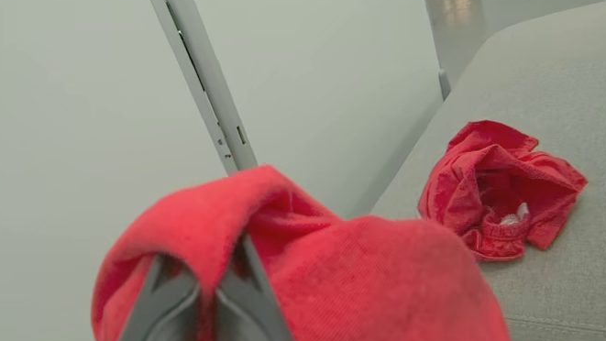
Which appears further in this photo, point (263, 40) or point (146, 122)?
point (263, 40)

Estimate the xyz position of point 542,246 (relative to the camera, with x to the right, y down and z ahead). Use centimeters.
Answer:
(24.0, 7.9, 51.5)

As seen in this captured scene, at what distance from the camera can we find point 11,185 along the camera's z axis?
461 millimetres

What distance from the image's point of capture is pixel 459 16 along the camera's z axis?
346.1 cm

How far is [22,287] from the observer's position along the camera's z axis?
0.466 metres

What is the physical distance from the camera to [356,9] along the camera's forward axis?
1.171 m

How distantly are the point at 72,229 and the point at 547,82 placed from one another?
2.675 feet

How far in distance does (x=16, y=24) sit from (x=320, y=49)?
2.223 ft

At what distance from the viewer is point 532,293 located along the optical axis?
48.8 centimetres

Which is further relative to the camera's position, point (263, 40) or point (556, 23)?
point (556, 23)

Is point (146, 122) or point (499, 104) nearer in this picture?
point (146, 122)

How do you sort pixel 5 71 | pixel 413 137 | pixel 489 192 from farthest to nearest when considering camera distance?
1. pixel 413 137
2. pixel 489 192
3. pixel 5 71

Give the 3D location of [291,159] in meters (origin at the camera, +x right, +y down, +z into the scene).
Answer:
(-0.025, -0.022, 0.935)

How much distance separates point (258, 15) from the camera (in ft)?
2.850

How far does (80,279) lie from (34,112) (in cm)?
22.4

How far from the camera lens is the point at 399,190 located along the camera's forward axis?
2.428ft

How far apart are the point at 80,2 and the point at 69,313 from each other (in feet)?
1.350

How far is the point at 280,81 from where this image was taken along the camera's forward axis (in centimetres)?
92.0

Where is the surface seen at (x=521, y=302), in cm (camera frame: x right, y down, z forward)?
(21.1, 13.2, 48.7)

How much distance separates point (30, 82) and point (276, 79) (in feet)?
1.658

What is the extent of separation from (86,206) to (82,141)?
3.46 inches

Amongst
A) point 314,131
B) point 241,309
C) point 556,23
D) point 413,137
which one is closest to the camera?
point 241,309

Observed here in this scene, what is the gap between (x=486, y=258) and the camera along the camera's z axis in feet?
1.687
